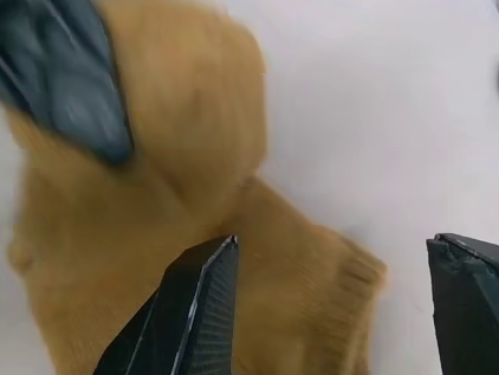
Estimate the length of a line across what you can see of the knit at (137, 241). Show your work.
Actual span ≈ 9.7 cm
Edges: (12, 242), (346, 240)
Apparent span = sqrt((346 - 12)^2 + (242 - 240)^2) = 334 px
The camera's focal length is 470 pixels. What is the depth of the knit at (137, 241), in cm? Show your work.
Depth = focal length * actual span / apparent span = 470 * 9.7 / 334 = 13.6 cm
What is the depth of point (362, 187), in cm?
17.4
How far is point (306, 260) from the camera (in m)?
0.140
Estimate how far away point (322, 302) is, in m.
0.134
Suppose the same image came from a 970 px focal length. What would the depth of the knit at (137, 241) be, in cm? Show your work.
Depth = focal length * actual span / apparent span = 970 * 9.7 / 334 = 28.2 cm
